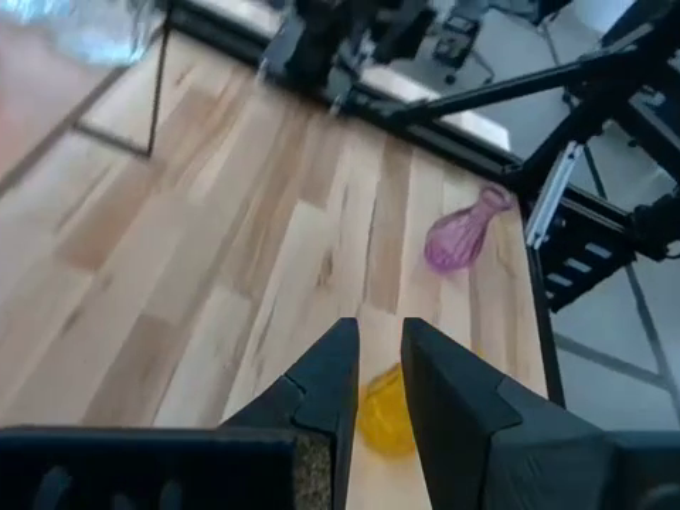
Given 90 centimeters, is the spot at 383,123 nearer the camera than that? (Y/N)
Y
Please tell me the depth of the spot at 118,189 as seen from the camera. (in cm) Number only.
42.5
Would you say the spot at 369,337 or the spot at 258,139 is farther from the camera?
spot at 258,139
Camera distance of the spot at 97,394? (in cm) Number only.
31.6
